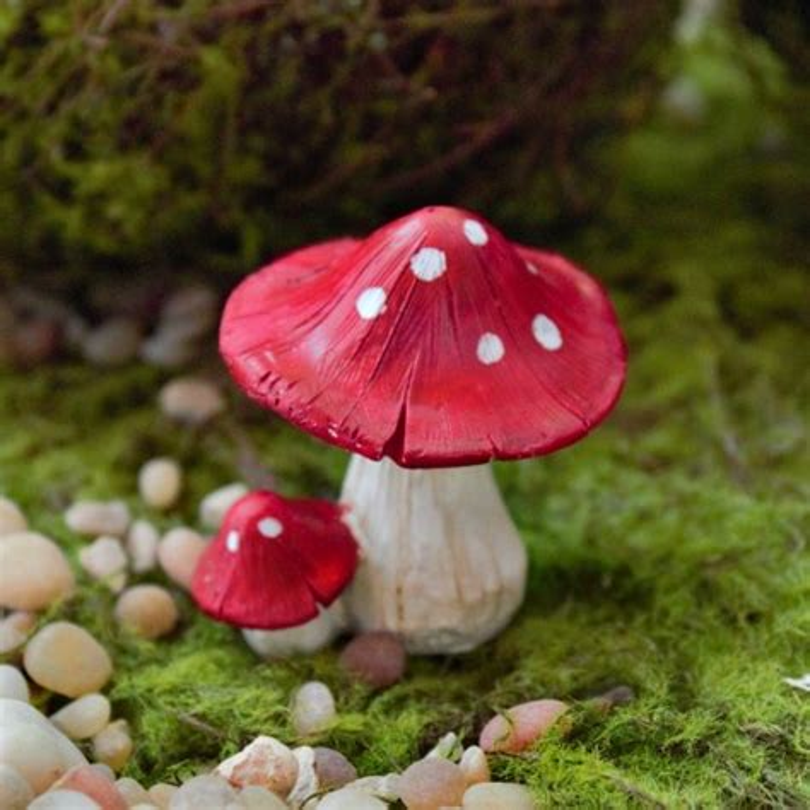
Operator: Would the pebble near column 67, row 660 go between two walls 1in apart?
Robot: yep
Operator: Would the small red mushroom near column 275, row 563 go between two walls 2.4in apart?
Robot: yep
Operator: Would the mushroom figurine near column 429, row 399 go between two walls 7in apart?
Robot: yep
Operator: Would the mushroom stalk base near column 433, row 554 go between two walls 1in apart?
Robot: nope
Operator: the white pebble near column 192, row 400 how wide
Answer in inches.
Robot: 0.5in
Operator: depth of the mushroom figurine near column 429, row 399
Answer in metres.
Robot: 0.425m
